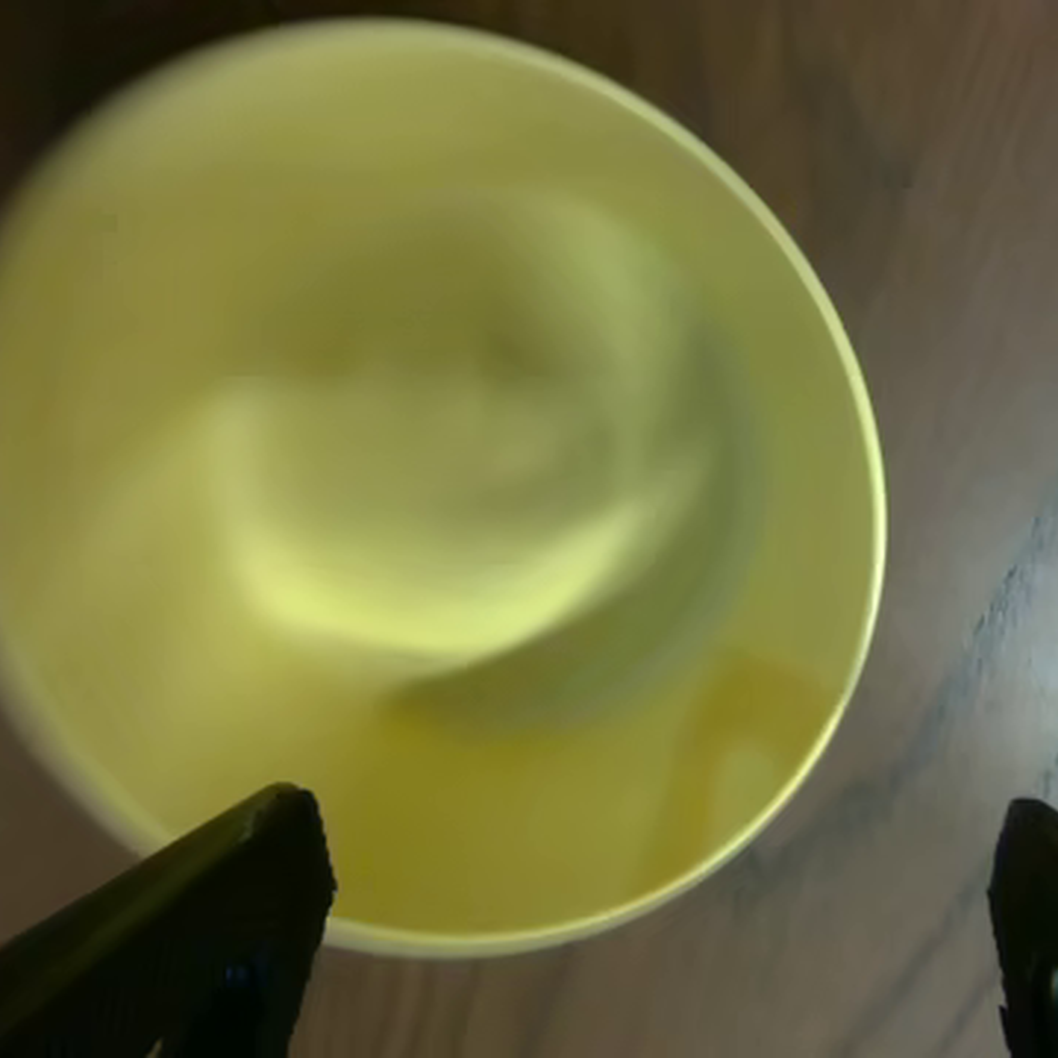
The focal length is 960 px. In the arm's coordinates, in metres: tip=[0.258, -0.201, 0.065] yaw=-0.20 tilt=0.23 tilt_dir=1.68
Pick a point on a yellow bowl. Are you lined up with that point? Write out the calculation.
Yellow bowl: pixel (548, 750)
Going straight down, the gripper lands at: (678, 635)
Offset right in the picture ≈ -0.021 m
Offset up in the picture ≈ -0.018 m
Picture right, in the arm's axes = (cos(yaw), sin(yaw)) = (cos(-0.20), sin(-0.20)) = (0.980, -0.199)
Picture up, in the arm's axes = (-sin(yaw), cos(yaw)) = (0.199, 0.980)
Move = offset right * picture right + offset up * picture up = -0.021 * (0.980, -0.199) + (-0.018) * (0.199, 0.980) = (-0.024, -0.013) m
Goal = tip + move = (0.258, -0.201) + (-0.024, -0.013) = (0.234, -0.214) m
Length of the move = sqrt((-0.024)^2 + (-0.013)^2) = 0.027 m
Lined up (within 0.02 m)? 0.027 >= 0.02, so no
